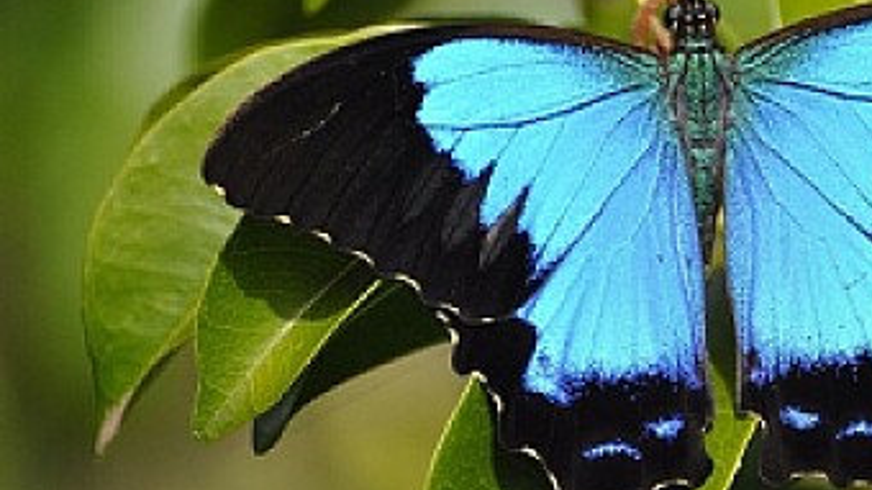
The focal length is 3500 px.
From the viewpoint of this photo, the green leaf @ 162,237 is 14.0 in away.
